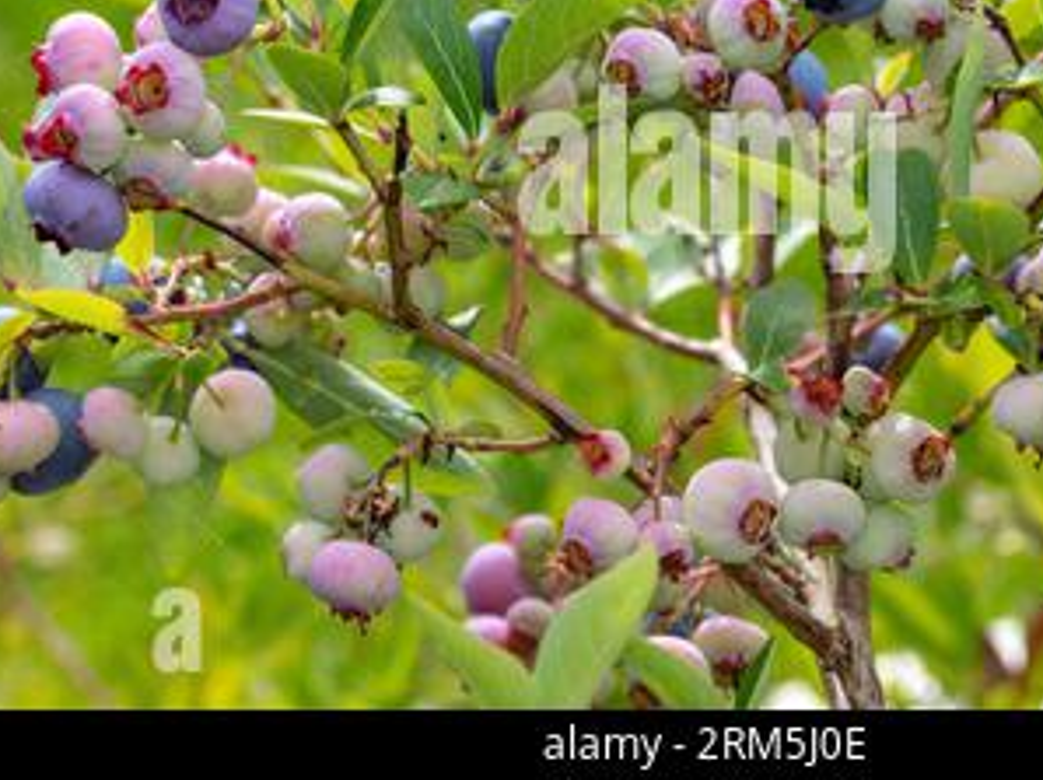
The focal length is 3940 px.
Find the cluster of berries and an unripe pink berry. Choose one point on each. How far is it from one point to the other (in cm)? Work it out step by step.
Cluster of berries: pixel (138, 113), depth ≈ 50.6 cm
Unripe pink berry: pixel (729, 508), depth ≈ 51.2 cm
Gap in the image plane ≈ 9.2 cm
Depth gap = 51.2 - 50.6 = 0.6 cm
Distance = sqrt(gap in the image plane^2 + depth gap^2) = sqrt(9.2^2 + 0.6^2) = 9.2 cm
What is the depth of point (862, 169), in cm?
52.0
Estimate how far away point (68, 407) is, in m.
0.535
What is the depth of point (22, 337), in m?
0.532
